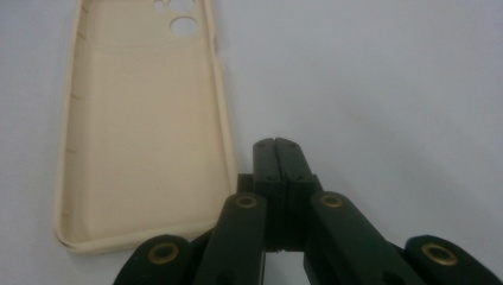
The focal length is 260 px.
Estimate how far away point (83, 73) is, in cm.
15.3
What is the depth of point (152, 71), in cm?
15.4
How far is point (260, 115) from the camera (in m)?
0.146
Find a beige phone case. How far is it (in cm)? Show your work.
Location: (147, 175)
Edges: (63, 126), (228, 126)
Size in the image = 228 - 63 = 165 px
Real size ~ 8.9 cm
Depth = focal length * real size / size in the image = 260 * 8.9 / 165 = 14.0 cm
